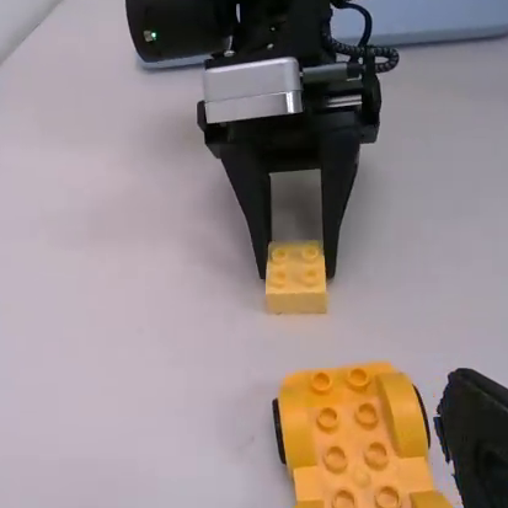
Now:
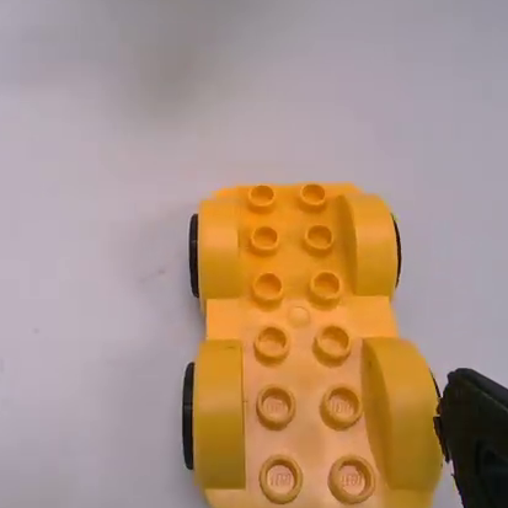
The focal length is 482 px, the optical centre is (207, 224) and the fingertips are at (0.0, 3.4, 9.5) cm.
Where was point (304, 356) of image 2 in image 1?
out of view
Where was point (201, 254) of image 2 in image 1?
[284, 431]
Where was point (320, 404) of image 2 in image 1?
out of view
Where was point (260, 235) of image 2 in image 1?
[324, 414]
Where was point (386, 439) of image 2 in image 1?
out of view
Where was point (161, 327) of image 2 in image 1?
[260, 490]
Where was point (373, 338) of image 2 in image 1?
[416, 493]
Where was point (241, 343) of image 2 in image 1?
[323, 503]
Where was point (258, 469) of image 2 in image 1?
out of view
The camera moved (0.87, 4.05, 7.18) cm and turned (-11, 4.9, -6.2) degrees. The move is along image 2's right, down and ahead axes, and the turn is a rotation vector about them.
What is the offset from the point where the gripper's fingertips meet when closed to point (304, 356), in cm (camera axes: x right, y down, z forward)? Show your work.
In image 1: out of view, so can't triangulate
Depth by eye ≈ 12.5 cm
Right of the camera = (x − centre x) × depth / focal length = (304 − 207) × 12.5 / 482 = 2.5 cm
Down from the camera = (y − centre y) × depth / focal length = (356 − 224) × 12.5 / 482 = 3.4 cm
From the fingertips = (right, down, depth) − fingertips = (2.5, 3.4, 12.5) − (0.0, 3.4, 9.5) = (2.5, 0.0, 3.0) cm
Would closing now pinch that exact spot? no
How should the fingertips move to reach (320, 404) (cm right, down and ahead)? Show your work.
In image 1: out of view, so can't triangulate
Depth by eye ≈ 11.8 cm
Right of the camera = (x − centre x) × depth / focal length = (320 − 207) × 11.8 / 482 = 2.8 cm
Down from the camera = (y − centre y) × depth / focal length = (404 − 224) × 11.8 / 482 = 4.4 cm
From the fingertips = (right, down, depth) − fingertips = (2.8, 4.4, 11.8) − (0.0, 3.4, 9.5) = (2.8, 1.0, 2.3) cm
Would closing now pinch that exact spot? no
